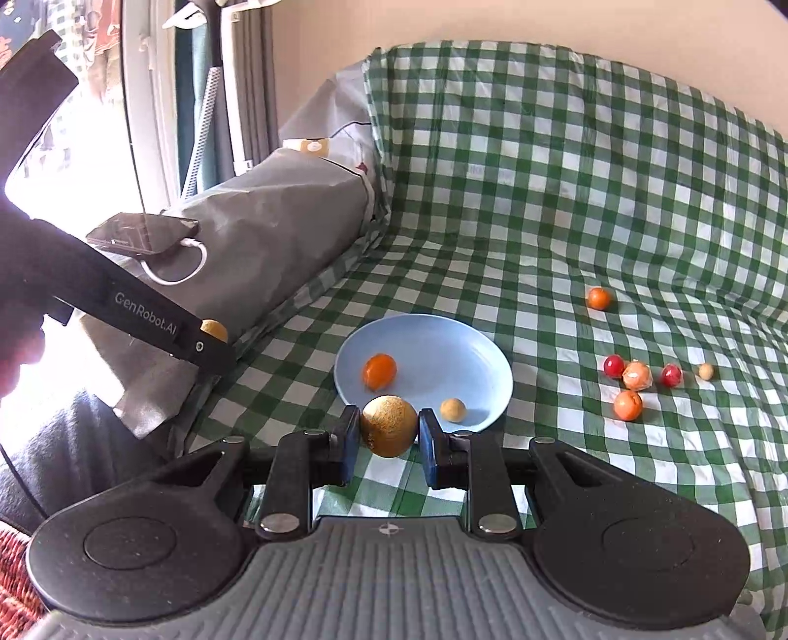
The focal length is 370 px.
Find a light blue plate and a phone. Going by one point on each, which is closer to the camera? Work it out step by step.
Light blue plate: pixel (444, 358), depth: about 44.4 cm
Phone: pixel (127, 234), depth: about 33.8 cm
Compare the depths: 33.8 < 44.4
Closer: phone
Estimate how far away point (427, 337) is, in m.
0.468
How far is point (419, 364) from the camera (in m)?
0.436
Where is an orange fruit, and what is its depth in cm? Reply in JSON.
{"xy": [628, 405], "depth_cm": 36.1}
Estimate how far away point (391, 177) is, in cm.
67.1
